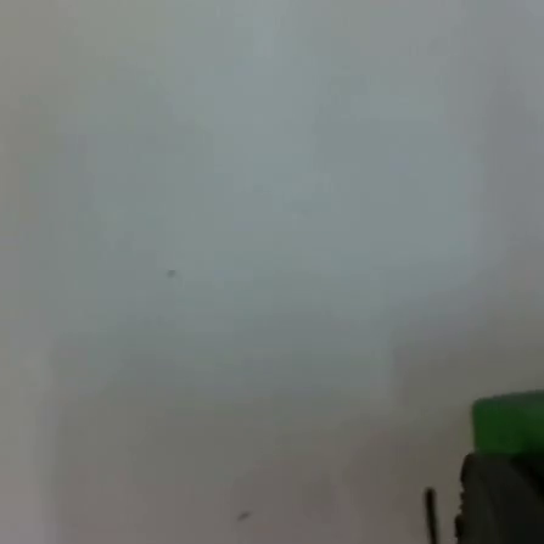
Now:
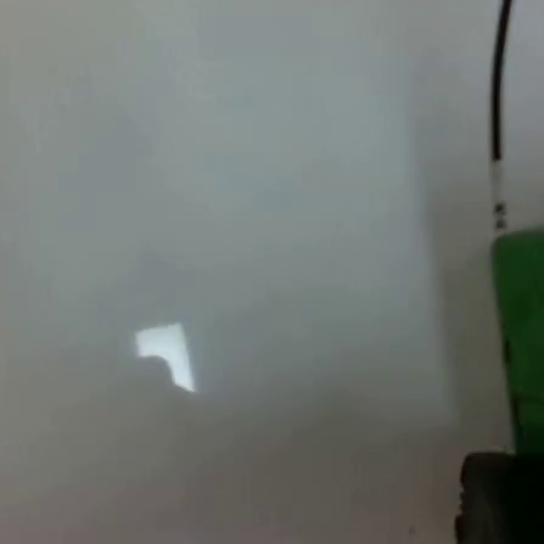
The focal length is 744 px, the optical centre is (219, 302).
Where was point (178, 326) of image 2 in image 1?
out of view
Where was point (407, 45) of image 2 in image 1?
out of view
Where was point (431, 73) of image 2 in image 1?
out of view
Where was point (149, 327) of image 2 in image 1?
out of view
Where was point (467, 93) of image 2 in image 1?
out of view
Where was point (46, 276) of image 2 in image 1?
out of view
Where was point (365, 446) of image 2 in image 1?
out of view
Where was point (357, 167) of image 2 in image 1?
out of view
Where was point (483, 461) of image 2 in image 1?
on the gripper
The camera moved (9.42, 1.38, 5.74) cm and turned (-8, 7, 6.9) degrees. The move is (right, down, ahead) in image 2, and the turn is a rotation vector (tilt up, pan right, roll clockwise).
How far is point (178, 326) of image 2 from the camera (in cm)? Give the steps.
In image 1: out of view, so can't triangulate
Depth by eye ≈ 11.7 cm
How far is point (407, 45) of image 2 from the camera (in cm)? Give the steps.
In image 1: out of view, so can't triangulate
Depth by eye ≈ 13.1 cm
